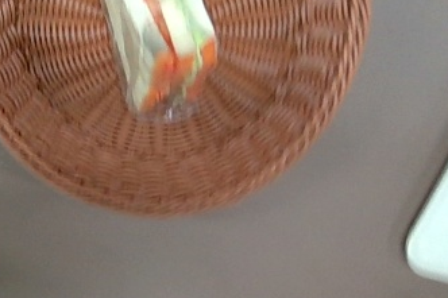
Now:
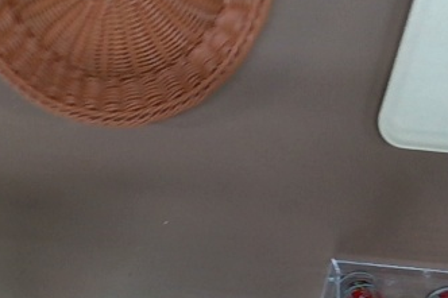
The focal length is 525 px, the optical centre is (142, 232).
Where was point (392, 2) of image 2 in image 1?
[445, 124]
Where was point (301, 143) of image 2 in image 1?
[320, 251]
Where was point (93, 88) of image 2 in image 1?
[105, 161]
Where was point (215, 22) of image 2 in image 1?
[261, 113]
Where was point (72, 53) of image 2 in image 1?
[86, 118]
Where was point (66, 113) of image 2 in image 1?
[73, 192]
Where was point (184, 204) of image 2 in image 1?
[179, 297]
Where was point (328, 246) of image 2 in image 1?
out of view
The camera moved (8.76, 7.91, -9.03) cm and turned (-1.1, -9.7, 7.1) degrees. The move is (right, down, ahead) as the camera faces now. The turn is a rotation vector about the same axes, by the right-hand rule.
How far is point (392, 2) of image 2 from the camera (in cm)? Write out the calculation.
Match in image 1: (445, 124)
Lens distortion: small
Without the rotation = (445, 124) rotated by (1.1, 9.7, -7.1) degrees = (560, 52)
Shift in x = 560 - 392 = 168 px
Pixels from centre = 560 - 142 = 418 px
Depth = (focal length * move right - pixels from centre * move ahead) / shift = (525 * 8.76 - 418 * (-9.03)) / 168 = (4599 - (-3774.54)) / 168 = 8373.54 / 168 = 49.8 cm
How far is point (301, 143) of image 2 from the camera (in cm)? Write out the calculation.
Match in image 1: (320, 251)
Lens distortion: small
Without the rotation = (320, 251) rotated by (1.1, 9.7, -7.1) degrees = (426, 212)
Shift in x = 426 - 301 = 125 px
Pixels from centre = 426 - 142 = 284 px
Depth = (focal length * move right - pixels from centre * move ahead) / shift = (525 * 8.76 - 284 * (-9.03)) / 125 = (4599 - (-2564.52)) / 125 = 7163.52 / 125 = 57.3 cm
